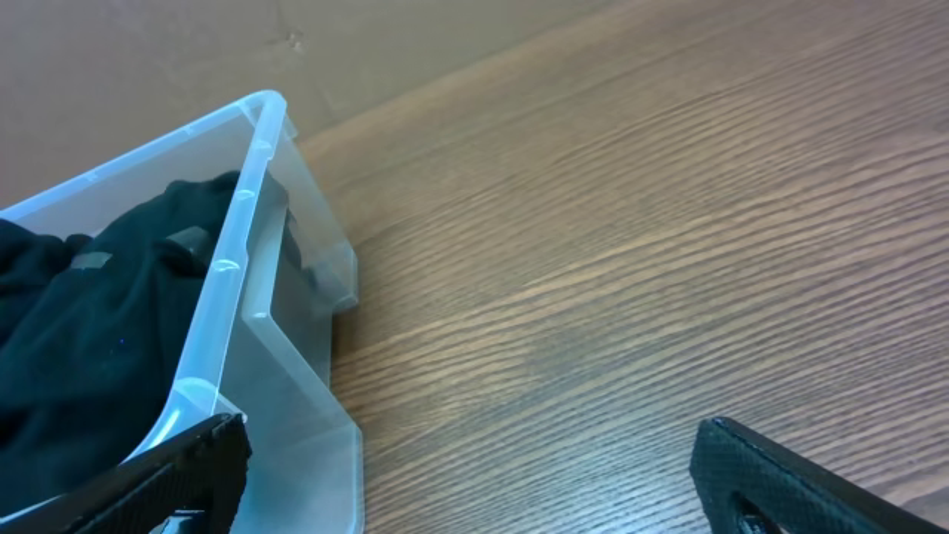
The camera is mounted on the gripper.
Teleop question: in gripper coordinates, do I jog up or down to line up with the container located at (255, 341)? It's down in the gripper's frame.
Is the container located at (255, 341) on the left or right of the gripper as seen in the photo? Left, that's it.
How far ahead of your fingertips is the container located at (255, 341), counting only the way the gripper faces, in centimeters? Looks like 10.5 cm.
